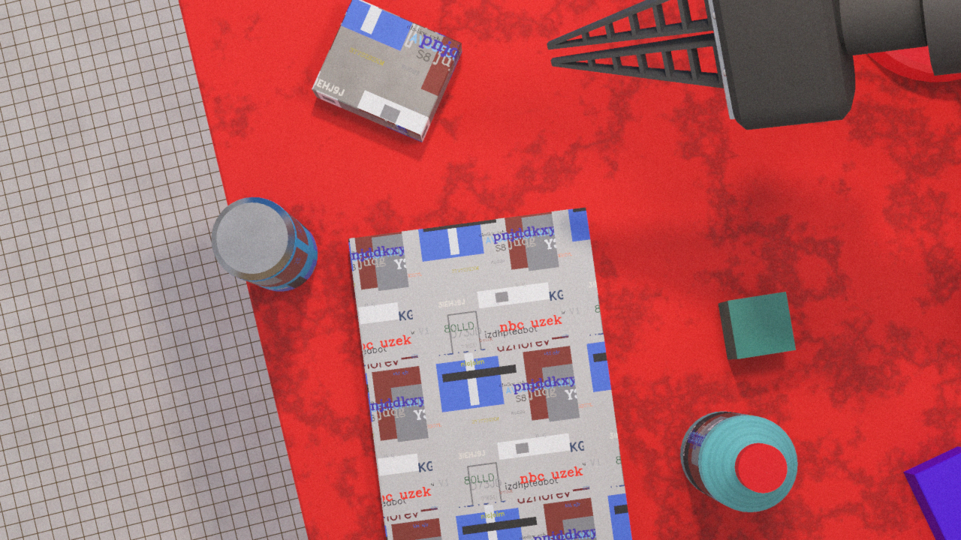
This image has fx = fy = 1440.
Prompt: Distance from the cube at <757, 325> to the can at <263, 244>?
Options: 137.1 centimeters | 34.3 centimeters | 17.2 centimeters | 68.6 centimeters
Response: 34.3 centimeters

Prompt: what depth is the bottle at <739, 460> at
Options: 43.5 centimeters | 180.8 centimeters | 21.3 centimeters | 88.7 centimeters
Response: 88.7 centimeters

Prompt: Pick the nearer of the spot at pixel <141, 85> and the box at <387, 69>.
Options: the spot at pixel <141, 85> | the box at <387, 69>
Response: the box at <387, 69>

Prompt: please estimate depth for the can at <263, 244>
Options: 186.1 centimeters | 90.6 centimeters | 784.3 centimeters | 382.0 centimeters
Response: 90.6 centimeters

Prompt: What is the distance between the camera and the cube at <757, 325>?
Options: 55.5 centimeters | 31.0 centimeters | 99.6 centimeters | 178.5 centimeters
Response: 99.6 centimeters

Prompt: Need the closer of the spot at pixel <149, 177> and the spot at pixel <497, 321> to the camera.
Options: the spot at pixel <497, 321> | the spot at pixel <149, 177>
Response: the spot at pixel <497, 321>

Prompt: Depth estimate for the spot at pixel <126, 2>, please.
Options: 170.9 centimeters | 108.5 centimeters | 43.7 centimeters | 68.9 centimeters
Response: 170.9 centimeters

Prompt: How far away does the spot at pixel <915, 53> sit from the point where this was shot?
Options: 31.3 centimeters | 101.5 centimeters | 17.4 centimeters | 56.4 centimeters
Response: 101.5 centimeters

